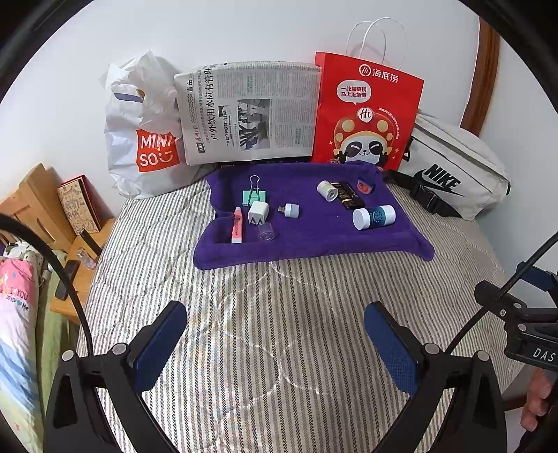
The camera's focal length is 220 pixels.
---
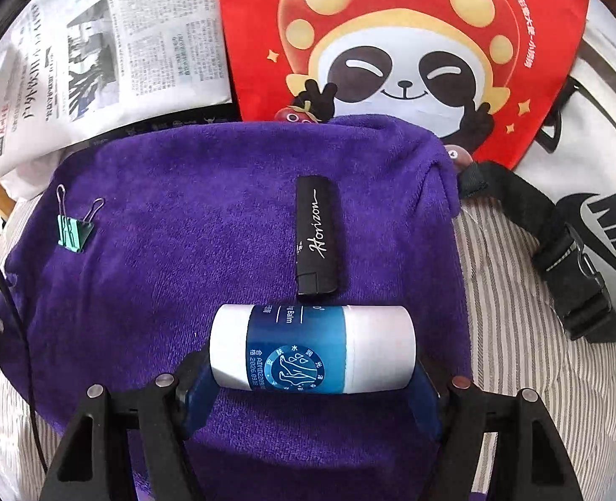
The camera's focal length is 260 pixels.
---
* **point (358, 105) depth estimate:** 144 millimeters.
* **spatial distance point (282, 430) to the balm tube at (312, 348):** 50 millimeters.
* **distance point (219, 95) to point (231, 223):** 98 millimeters.
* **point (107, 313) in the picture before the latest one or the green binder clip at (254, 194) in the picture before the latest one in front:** Point (107, 313) in the picture before the latest one.
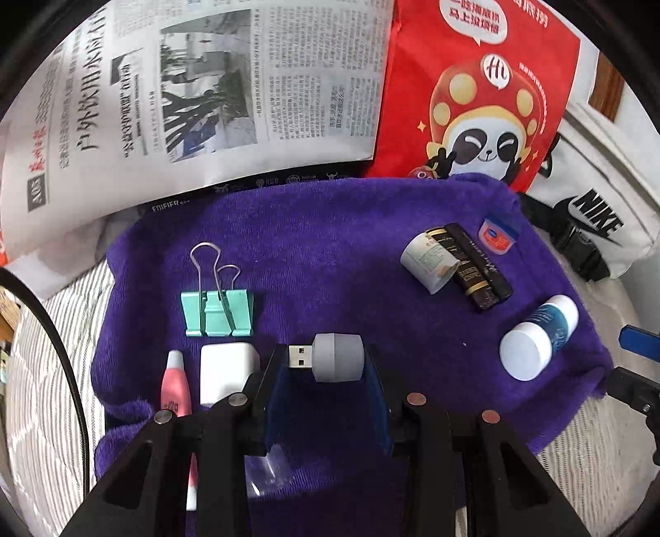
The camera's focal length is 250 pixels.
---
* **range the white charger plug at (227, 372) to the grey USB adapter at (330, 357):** 46 millimeters.
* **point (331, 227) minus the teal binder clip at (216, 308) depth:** 53 millimeters.
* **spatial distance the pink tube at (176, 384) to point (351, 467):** 98 millimeters.
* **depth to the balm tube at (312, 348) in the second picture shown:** 83 millimeters.
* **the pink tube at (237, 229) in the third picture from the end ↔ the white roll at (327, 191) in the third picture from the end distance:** 177 millimeters.
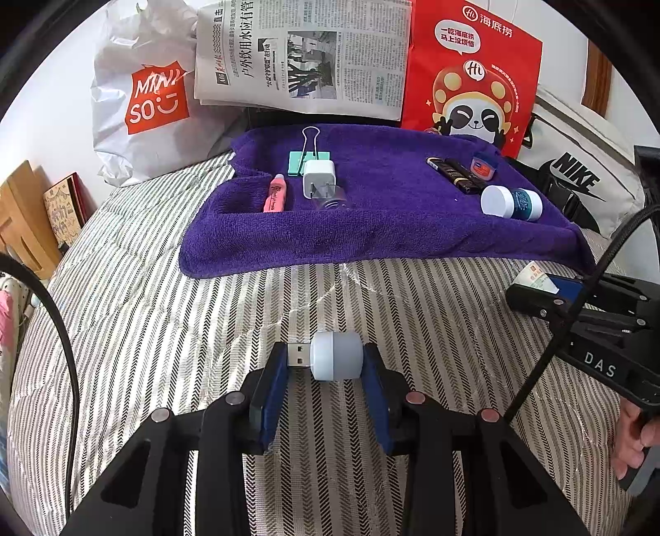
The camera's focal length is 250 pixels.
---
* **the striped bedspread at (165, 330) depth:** 131 millimeters.
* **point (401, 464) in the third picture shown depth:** 103 millimeters.
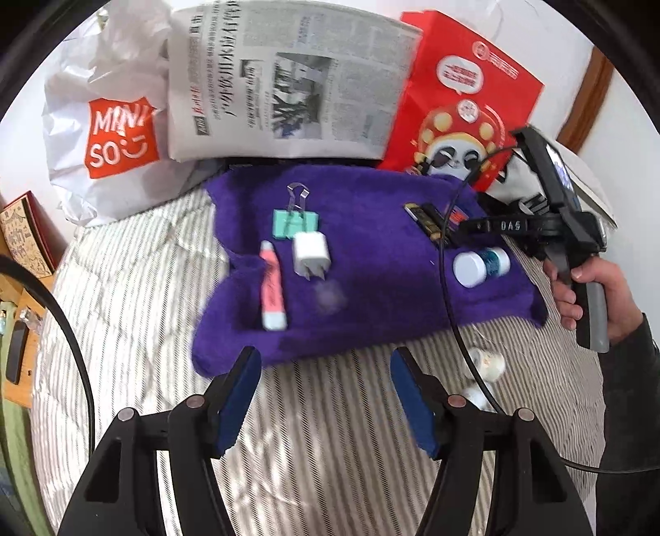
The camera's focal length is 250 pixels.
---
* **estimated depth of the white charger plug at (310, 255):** 206 millimeters.
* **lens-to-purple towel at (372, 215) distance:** 289 millimeters.
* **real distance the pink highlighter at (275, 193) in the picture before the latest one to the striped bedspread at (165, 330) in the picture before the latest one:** 132 millimeters.
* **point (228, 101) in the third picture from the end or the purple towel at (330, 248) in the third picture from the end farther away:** The purple towel at (330, 248) in the third picture from the end.
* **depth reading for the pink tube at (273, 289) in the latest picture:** 197 millimeters.
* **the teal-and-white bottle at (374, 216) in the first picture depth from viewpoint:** 328 millimeters.
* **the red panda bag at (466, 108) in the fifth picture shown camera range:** 238 millimeters.
